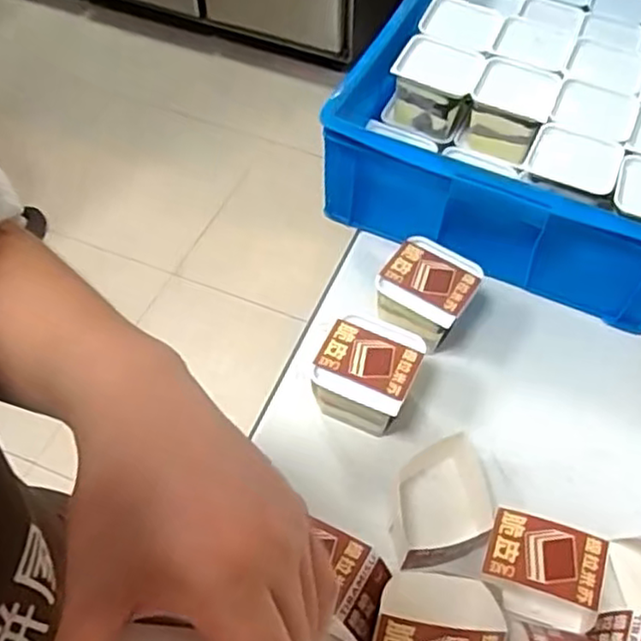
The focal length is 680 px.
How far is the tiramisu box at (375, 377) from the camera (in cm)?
68.9
